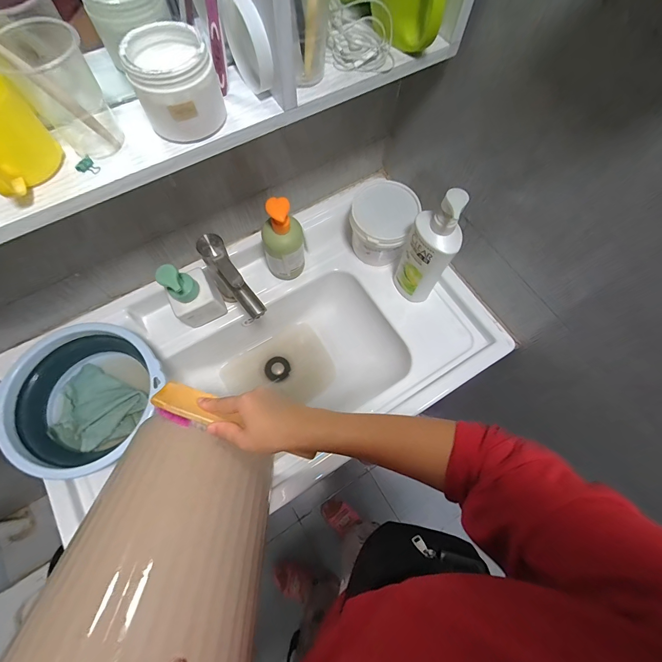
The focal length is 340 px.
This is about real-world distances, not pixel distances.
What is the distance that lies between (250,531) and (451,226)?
490 millimetres

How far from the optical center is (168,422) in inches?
16.13

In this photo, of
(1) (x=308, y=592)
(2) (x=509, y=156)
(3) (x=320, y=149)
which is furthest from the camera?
(1) (x=308, y=592)

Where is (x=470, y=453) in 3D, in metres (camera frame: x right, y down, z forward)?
(0.129, 0.114, 0.313)

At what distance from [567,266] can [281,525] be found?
1.131 m

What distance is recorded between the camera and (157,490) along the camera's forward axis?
1.168 feet

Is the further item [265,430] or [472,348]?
[472,348]

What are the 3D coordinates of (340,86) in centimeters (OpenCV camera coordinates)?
(1.2, -28.5, 39.2)

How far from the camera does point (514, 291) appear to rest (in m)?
0.576

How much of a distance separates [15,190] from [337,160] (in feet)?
1.662

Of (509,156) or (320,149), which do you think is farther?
(320,149)

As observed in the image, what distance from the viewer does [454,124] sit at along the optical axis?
20.24 inches

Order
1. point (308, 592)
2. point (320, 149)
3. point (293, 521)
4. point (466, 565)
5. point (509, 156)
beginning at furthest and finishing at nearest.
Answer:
point (293, 521) → point (308, 592) → point (320, 149) → point (509, 156) → point (466, 565)

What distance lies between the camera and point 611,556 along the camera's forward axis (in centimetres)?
22.1

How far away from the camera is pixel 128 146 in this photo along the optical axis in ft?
1.144

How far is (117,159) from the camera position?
0.342 meters

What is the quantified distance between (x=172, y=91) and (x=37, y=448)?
54.9 centimetres

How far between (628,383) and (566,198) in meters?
0.271

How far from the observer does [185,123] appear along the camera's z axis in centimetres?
33.0

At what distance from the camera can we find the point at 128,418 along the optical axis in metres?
0.582

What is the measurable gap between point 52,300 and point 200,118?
0.428 meters

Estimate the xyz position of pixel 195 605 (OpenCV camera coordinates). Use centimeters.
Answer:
(-12.1, 24.6, 30.1)

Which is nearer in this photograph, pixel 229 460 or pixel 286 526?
pixel 229 460
